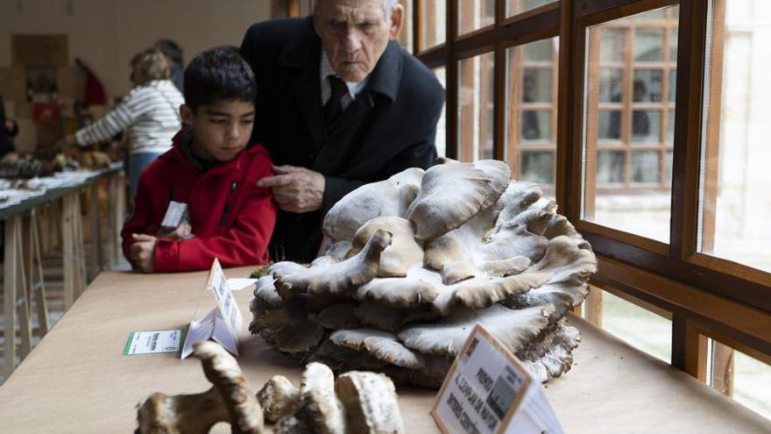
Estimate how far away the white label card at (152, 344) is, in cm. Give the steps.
Edge pixels: (125, 344), (181, 340)
True size: about 8.5 cm
Size in the image = sqrt((181 - 125)^2 + (344 - 340)^2) = 56 px
Focal length: about 780 px
Distance from the camera = focal length * true size / size in the image = 780 * 8.5 / 56 = 118.4 cm
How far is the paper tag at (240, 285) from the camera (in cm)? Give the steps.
Edge pixels: (227, 280), (257, 280)
True size: about 6.3 cm
Size in the image = 257 - 227 = 30 px
Distance from the camera = focal length * true size / size in the image = 780 * 6.3 / 30 = 163.8 cm
